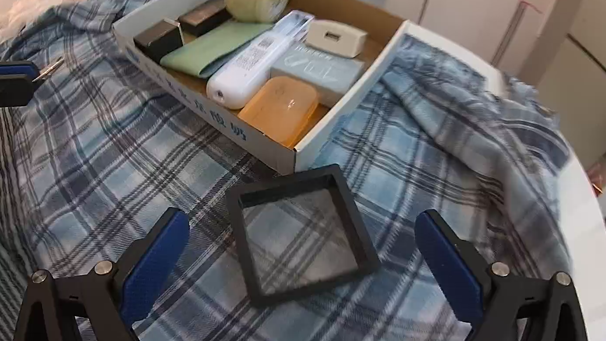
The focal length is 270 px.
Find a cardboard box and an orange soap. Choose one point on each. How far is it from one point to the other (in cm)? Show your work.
Cardboard box: pixel (387, 29), depth: about 24.5 cm
Orange soap: pixel (282, 108), depth: about 18.4 cm
Offset in the image plane: about 13.1 cm
Depth offset = 24.5 - 18.4 = 6.1 cm
Total distance = sqrt(offset in the image plane^2 + depth offset^2) = sqrt(13.1^2 + 6.1^2) = 14.5 cm
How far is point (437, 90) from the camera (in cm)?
21.3
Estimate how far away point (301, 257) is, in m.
0.14
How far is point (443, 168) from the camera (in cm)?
18.3
